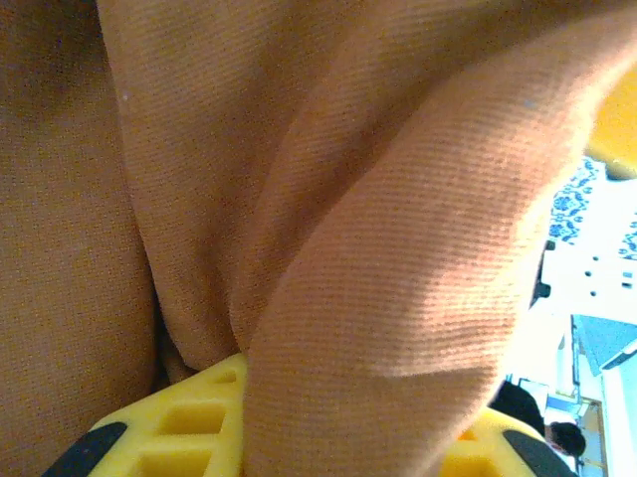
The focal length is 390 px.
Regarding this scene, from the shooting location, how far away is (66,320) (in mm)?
94

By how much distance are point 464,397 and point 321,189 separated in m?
0.039

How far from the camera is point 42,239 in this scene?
0.304ft

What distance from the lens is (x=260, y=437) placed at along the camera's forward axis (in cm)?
6.1

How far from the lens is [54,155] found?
9.3cm

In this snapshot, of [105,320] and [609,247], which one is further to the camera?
[609,247]

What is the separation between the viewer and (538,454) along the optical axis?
0.057 m

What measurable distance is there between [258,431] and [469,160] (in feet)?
0.165

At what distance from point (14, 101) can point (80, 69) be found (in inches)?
0.66

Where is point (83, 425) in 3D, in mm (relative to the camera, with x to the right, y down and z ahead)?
(-57, 46, 96)

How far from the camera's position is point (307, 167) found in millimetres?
67

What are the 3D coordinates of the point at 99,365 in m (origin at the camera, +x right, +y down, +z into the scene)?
(-0.054, 0.031, 0.098)

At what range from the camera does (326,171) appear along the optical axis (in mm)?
67

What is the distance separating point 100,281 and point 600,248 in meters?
0.855

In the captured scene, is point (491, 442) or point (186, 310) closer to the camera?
point (491, 442)

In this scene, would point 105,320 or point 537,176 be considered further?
point 105,320

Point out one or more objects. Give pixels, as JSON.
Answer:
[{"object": "pants", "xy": [328, 199]}]

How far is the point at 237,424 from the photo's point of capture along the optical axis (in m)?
0.062
